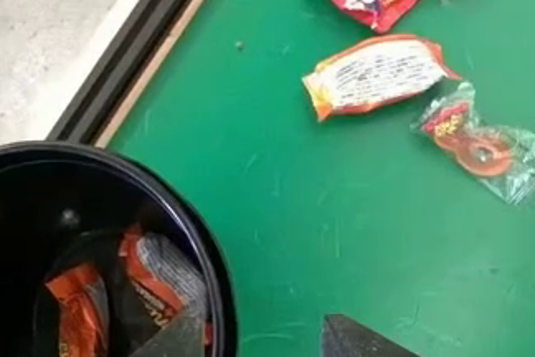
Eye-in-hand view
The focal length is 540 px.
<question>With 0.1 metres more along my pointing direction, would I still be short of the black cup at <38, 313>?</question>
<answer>Yes</answer>
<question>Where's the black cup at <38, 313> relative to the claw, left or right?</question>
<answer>Left</answer>
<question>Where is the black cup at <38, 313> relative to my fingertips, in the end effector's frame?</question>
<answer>Left: 0.117 metres / down: 0.093 metres / forward: 0.189 metres</answer>
